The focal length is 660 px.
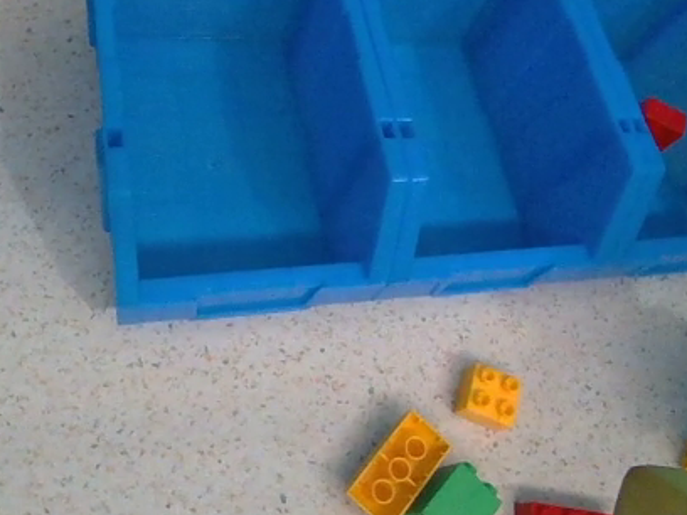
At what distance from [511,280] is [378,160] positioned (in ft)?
0.443

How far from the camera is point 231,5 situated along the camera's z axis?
1.480 feet

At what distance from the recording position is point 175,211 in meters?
0.419

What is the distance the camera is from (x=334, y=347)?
1.363 ft

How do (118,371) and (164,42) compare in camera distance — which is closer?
(118,371)

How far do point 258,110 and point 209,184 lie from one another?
0.237 feet

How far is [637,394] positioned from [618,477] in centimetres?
6.1

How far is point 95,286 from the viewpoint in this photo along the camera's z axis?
38.5 cm

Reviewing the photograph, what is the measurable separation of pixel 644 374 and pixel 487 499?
0.173 metres

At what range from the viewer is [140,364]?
14.78 inches

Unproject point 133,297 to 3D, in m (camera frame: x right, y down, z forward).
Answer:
(-0.108, 0.020, 0.330)

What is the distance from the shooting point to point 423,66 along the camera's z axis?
531 millimetres

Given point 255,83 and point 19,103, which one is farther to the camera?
point 255,83

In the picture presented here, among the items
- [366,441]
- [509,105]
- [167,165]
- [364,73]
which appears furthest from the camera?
[509,105]

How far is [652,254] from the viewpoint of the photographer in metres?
0.449

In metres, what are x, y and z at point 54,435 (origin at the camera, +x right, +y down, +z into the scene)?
(-0.159, 0.098, 0.346)

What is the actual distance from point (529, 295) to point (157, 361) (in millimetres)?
261

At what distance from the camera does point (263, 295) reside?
365mm

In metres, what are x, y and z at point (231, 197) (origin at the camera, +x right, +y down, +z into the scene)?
(-0.075, -0.040, 0.434)

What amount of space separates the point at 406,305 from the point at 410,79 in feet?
0.618

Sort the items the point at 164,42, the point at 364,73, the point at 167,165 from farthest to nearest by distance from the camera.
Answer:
the point at 164,42
the point at 167,165
the point at 364,73

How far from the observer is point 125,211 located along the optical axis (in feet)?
1.002

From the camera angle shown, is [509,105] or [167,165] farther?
[509,105]
